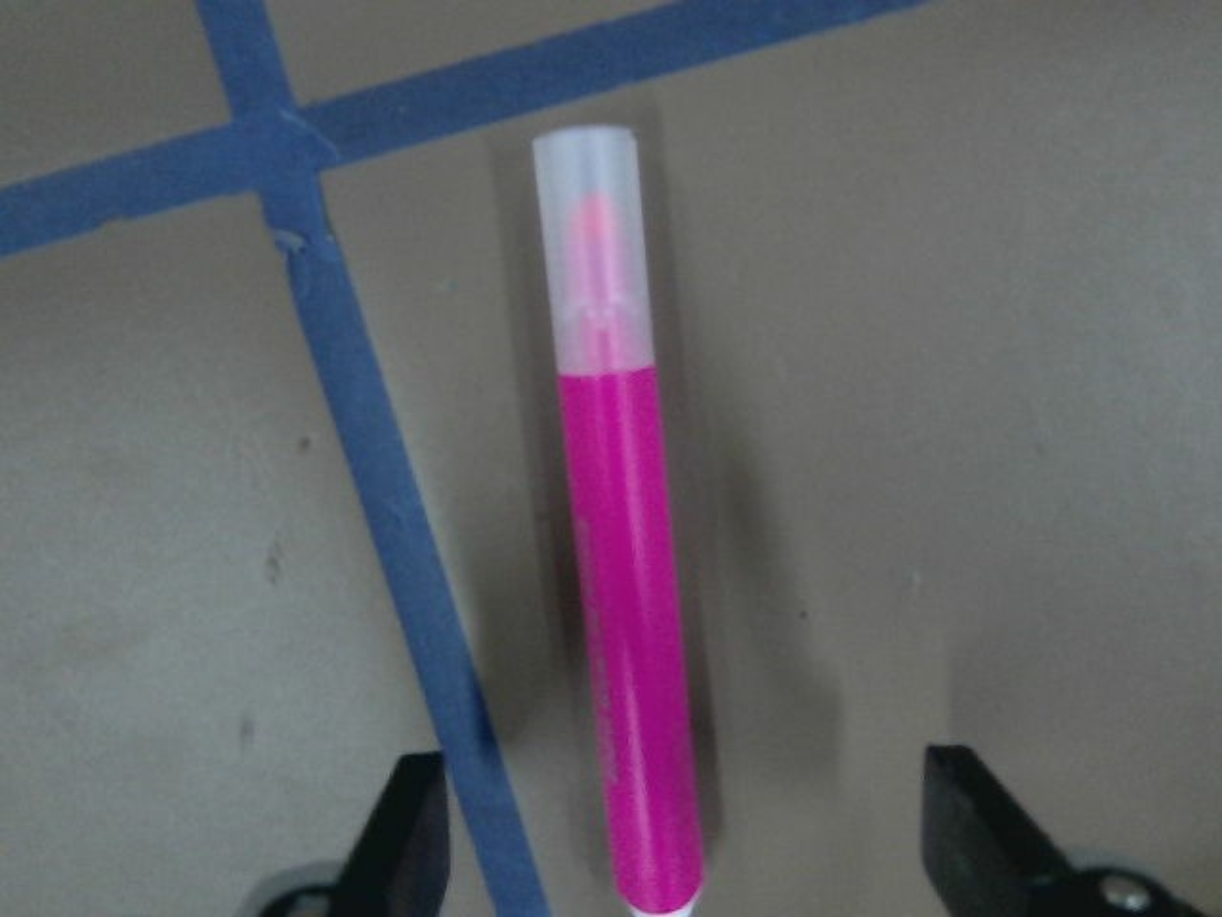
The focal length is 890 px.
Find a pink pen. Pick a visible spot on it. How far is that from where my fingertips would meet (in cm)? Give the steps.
Where the fingertips would meet: at (680, 780), depth ~ 16.0 cm
Pink pen: at (583, 163), depth ~ 13.2 cm
Ahead = object depth - fingertip depth = 13.2 - 16.0 = -2.8 cm
Right of the fingertips ~ -1.7 cm
Down from the fingertips ~ -10.2 cm
Straight-line distance = sqrt(ahead**2 + right**2 + down**2) = sqrt((-2.8)**2 + (-1.7)**2 + (-10.2)**2) = 10.7 cm
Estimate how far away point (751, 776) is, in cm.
16.4
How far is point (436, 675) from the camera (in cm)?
15.7
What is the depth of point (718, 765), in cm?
16.3
